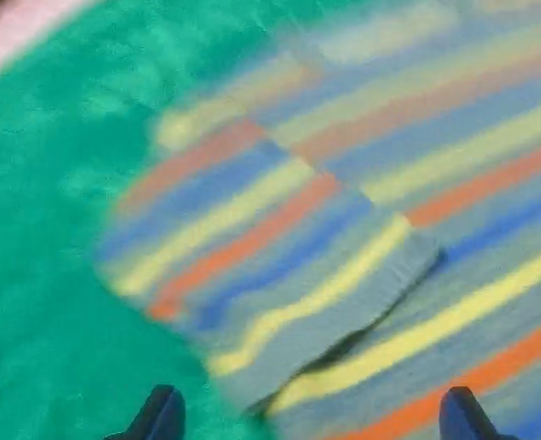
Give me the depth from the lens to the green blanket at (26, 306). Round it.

approximately 28 centimeters

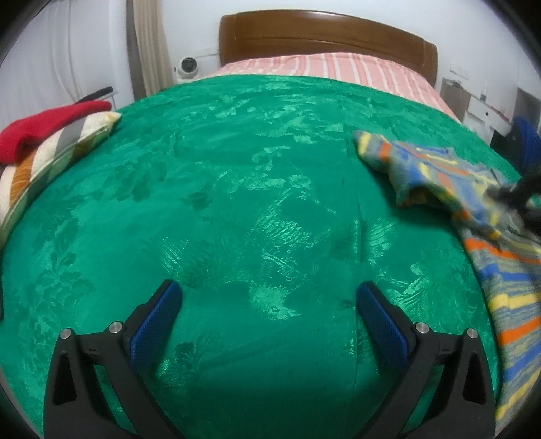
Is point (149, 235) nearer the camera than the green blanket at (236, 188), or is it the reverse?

point (149, 235)

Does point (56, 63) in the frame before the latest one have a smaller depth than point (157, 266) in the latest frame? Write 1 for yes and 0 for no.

0

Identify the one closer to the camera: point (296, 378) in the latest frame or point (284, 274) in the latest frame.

point (296, 378) in the latest frame

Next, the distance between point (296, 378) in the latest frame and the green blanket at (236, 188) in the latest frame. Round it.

approximately 13 centimeters

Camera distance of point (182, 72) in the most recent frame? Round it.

approximately 142 centimeters

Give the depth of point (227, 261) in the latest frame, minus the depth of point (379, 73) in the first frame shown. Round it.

-19 centimeters

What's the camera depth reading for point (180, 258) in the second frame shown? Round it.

approximately 11 centimeters

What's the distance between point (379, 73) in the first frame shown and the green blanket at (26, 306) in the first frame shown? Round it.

approximately 30 centimeters

